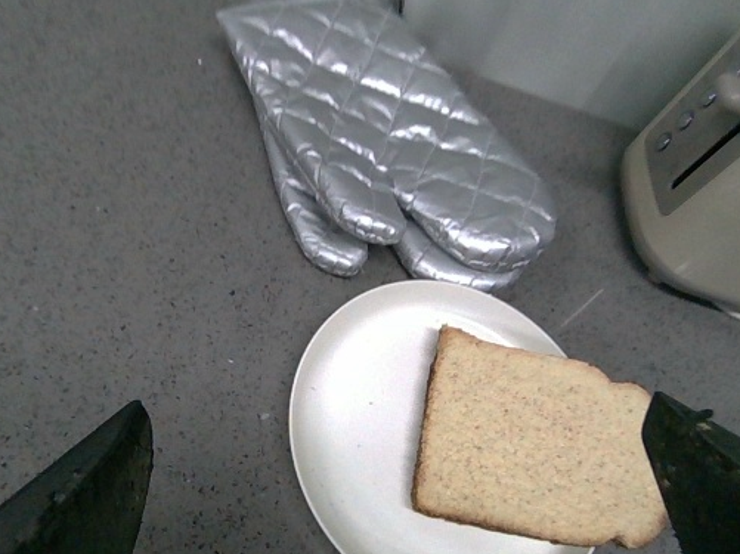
In the image, does the toaster appear to the left of the gripper?
No.
Determine whether the bread lies to the left or right of the gripper fingers in image coordinates.
right
Should the bread go down or up in the frame in order to reach the toaster?
up
